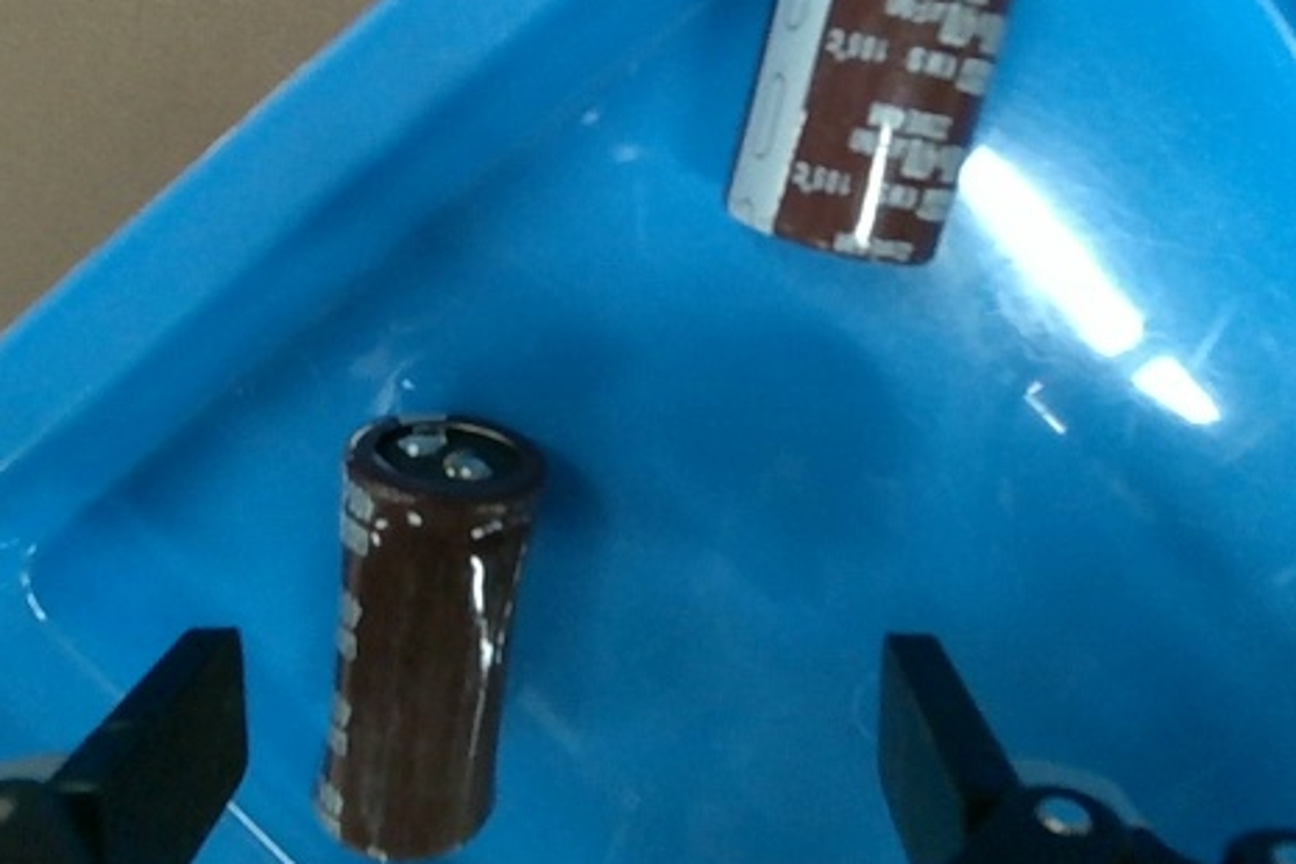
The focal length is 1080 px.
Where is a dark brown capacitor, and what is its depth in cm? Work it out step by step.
Position in the image: (438, 491)
Edge pixels: (409, 859), (449, 415)
Size in pixels = sqrt((449 - 409)^2 + (859 - 415)^2) = 446 px
Real size ≈ 6.6 cm
Depth = focal length * real size / size in pixels = 1080 * 6.6 / 446 = 16.0 cm
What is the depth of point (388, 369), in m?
0.169
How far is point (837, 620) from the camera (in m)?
0.176
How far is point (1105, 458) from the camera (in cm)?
16.7
